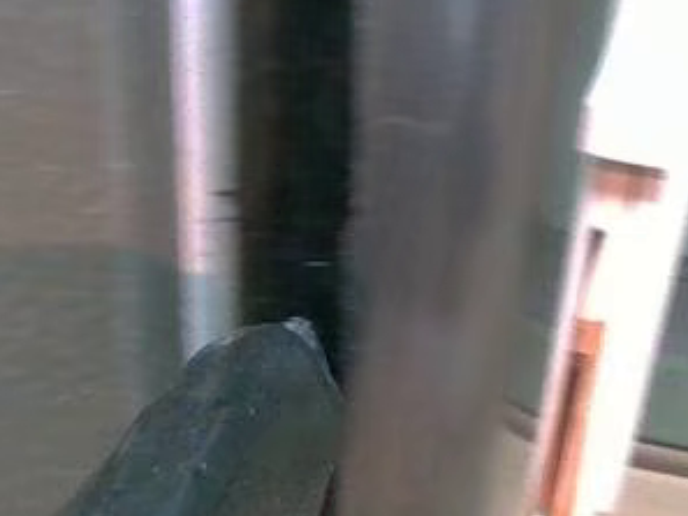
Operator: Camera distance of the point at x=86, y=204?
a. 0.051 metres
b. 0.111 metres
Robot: b. 0.111 metres
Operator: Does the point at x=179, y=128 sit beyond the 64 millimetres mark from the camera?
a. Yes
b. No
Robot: a. Yes
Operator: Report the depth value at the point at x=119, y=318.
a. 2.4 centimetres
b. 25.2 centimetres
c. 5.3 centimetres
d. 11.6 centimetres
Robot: d. 11.6 centimetres
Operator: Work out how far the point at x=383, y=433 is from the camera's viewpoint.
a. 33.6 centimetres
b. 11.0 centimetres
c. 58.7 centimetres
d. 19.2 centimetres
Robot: b. 11.0 centimetres
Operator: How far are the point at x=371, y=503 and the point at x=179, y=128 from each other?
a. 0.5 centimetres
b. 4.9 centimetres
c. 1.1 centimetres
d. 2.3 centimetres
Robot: b. 4.9 centimetres
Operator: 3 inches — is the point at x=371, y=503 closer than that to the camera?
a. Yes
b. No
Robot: b. No
